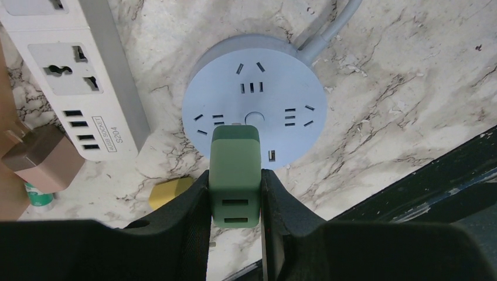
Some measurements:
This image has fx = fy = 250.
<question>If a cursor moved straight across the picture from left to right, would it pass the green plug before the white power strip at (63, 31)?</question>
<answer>No.</answer>
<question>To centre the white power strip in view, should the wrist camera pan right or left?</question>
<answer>Left.</answer>
